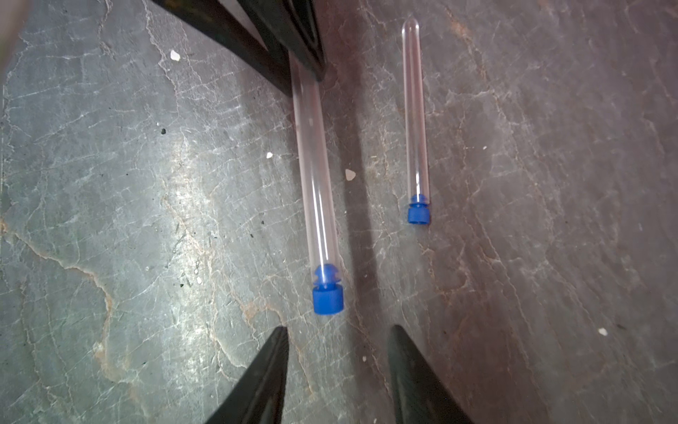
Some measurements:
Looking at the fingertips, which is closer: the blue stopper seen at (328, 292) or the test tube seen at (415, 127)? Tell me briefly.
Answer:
closer: the blue stopper
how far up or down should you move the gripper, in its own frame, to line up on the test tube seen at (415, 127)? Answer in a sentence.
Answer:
Move the gripper 5.6 cm up.
